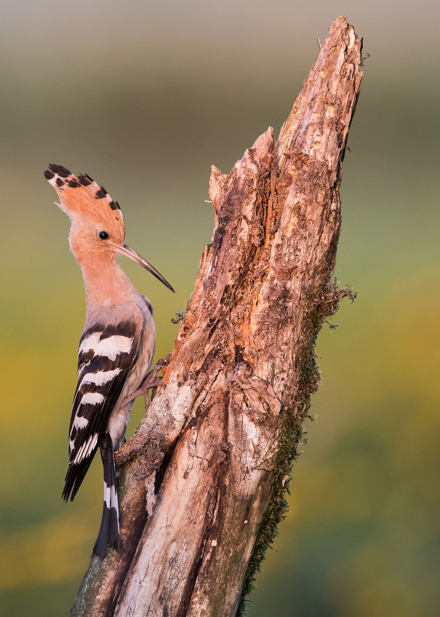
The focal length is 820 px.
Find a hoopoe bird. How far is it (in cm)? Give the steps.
Position in the image: (103, 339)
Edges: (87, 176), (103, 558)
Apparent size = √((103 - 87)² + (558 - 176)²) = 382 px
True size ≈ 27.0 cm
Distance from the camera = focal length × true size / apparent size = 820 × 27.0 / 382 = 58.0 cm
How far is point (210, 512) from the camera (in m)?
0.509
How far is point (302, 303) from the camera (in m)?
0.513
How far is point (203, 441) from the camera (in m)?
0.512
